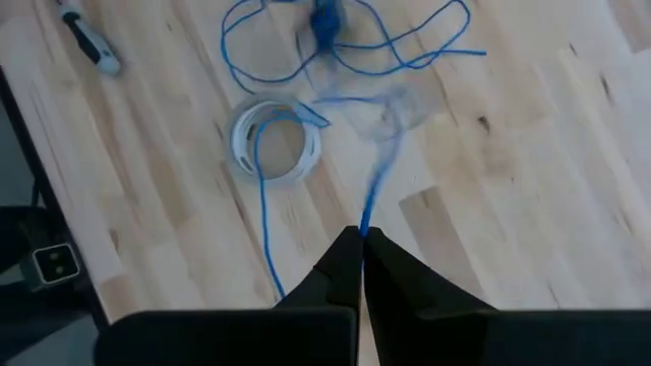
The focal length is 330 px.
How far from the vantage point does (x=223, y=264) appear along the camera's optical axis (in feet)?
1.279

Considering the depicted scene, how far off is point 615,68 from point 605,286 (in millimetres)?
215

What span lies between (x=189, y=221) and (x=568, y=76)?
1.444ft

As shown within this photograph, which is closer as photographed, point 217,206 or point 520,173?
point 520,173

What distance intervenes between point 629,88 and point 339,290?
1.305 feet

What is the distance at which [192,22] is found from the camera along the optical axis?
38.7cm

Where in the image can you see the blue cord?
[367,211]

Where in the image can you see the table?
(549,183)

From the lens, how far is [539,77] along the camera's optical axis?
328 mm

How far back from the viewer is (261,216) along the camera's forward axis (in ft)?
1.247

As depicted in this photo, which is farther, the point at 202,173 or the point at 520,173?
the point at 202,173

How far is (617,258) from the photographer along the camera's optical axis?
0.322 meters

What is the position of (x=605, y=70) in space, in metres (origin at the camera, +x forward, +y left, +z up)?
(0.318, -0.268, 0.111)

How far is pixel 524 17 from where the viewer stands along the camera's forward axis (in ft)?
1.078

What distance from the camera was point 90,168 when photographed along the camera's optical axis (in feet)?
1.367

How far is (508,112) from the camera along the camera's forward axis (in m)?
0.334

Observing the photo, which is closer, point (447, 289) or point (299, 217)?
point (447, 289)

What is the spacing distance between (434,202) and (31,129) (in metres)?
0.523

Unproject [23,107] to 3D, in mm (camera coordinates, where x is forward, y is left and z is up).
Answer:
(431, 408, 102)
